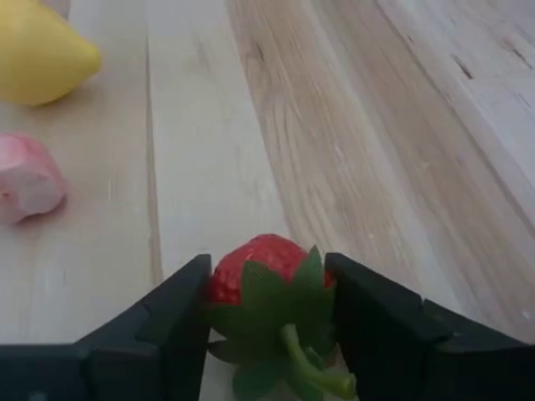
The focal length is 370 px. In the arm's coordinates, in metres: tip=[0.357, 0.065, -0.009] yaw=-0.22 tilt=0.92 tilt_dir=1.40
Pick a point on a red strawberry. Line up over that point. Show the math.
Red strawberry: pixel (260, 264)
Going straight down, the gripper lands at: (270, 266)
Error right in the picture: about -0.003 m
Error up in the picture: about -0.009 m
Picture right, in the arm's axes = (cos(yaw), sin(yaw)) = (cos(-0.22), sin(-0.22)) = (0.976, -0.218)
Picture up, in the arm's axes = (-sin(yaw), cos(yaw)) = (0.218, 0.976)
Move = error right * picture right + error up * picture up = -0.003 * (0.976, -0.218) + (-0.009) * (0.218, 0.976) = (-0.005, -0.008) m
Target = tip + move = (0.357, 0.065) + (-0.005, -0.008) = (0.352, 0.057) m
Distance to move = sqrt((-0.005)^2 + (-0.008)^2) = 0.009 m
Already lined up (within 0.02 m)? 0.009 < 0.02, so yes
